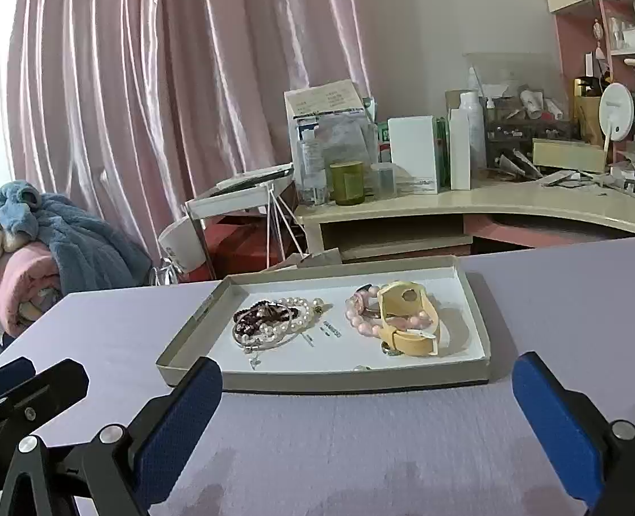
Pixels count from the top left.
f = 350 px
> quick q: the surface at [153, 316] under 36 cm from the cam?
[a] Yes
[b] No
b
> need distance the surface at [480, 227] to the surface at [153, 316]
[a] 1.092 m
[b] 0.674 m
b
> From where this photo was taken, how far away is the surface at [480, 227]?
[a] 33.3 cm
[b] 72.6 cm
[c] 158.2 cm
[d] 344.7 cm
b
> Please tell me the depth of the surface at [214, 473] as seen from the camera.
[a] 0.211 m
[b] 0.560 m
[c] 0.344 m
a
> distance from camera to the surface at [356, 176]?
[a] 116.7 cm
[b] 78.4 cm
b
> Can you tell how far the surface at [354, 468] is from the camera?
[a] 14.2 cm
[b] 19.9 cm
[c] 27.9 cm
b
